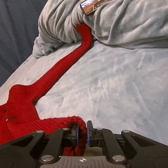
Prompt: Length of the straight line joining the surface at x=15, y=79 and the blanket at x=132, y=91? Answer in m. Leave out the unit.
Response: 0.975

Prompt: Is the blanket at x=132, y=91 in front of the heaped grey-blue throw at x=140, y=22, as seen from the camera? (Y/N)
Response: Y

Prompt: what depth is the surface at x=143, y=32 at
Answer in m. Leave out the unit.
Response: 0.262

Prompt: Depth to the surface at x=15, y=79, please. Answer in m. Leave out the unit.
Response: 0.922

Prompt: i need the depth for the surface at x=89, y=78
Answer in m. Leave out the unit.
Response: 0.331

